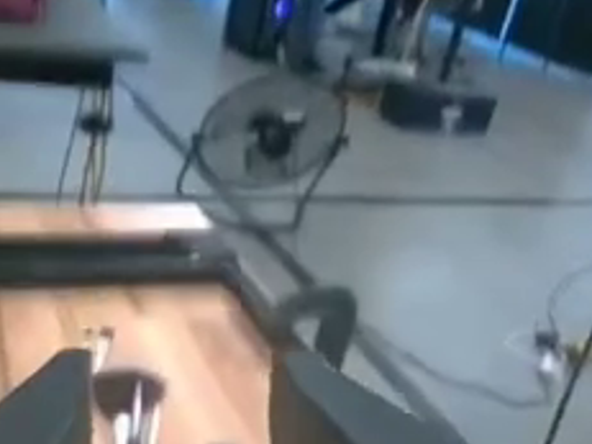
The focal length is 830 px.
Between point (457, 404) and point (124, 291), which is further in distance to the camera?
point (457, 404)

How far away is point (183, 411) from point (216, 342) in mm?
105

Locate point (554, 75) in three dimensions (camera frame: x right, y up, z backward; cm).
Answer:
(167.8, 97.6, -609.8)

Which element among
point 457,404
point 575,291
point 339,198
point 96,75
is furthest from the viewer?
point 339,198

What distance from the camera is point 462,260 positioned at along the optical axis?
124.79 inches

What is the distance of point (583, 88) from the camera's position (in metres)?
6.00

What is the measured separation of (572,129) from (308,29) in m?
1.58

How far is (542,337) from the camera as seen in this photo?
108.56 inches

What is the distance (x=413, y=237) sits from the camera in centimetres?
327.0

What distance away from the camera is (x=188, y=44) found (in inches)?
196.50

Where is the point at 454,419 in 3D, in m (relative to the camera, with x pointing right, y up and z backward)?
(0.393, -0.510, -2.259)

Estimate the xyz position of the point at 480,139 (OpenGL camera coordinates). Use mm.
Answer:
(905, 416, -4563)

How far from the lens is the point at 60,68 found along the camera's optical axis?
3.247ft

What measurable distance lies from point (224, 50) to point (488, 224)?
2167 millimetres

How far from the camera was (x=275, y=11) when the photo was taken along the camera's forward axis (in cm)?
490.4

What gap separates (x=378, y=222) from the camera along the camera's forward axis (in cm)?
332.9

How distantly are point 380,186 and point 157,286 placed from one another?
294.1 centimetres

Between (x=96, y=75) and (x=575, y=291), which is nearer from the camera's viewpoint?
(x=96, y=75)

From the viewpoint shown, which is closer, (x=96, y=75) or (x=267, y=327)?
(x=267, y=327)

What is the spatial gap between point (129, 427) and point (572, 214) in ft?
11.87

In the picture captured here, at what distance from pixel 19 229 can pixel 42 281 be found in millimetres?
95

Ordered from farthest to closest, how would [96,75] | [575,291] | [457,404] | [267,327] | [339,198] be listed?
[339,198], [575,291], [457,404], [96,75], [267,327]

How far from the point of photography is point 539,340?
2748 millimetres
